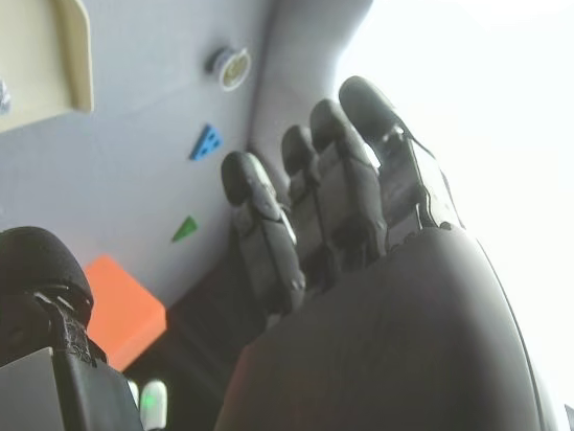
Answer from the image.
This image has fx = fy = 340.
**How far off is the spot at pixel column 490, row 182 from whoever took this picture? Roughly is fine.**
38 centimeters

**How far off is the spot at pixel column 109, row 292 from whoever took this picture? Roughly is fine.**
42 centimeters

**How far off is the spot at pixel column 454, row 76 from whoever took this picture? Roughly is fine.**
32 centimeters

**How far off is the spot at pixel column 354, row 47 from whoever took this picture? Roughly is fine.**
36 centimeters

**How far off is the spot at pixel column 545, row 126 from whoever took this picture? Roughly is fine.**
30 centimeters

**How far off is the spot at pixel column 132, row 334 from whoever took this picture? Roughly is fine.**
40 centimeters

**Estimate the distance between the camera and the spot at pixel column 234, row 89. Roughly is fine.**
43 centimeters

